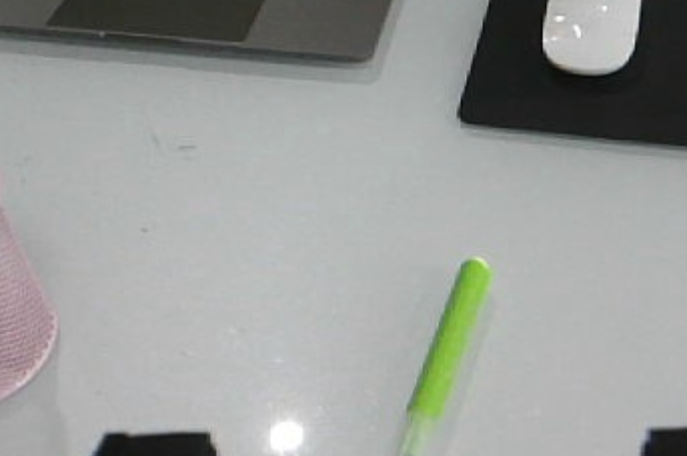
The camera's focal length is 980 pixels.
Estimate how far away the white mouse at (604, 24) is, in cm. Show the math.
Physical span ≈ 5.7 cm
Endpoints: (546, 17), (637, 28)
Span in the image = √((637 - 546)² + (28 - 17)²) = 92 px
Distance from the camera = focal length · physical span / span in the image = 980 · 5.7 / 92 = 60.7 cm
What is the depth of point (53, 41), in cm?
66.0
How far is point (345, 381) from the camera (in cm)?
46.4
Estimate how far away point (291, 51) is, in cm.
63.1
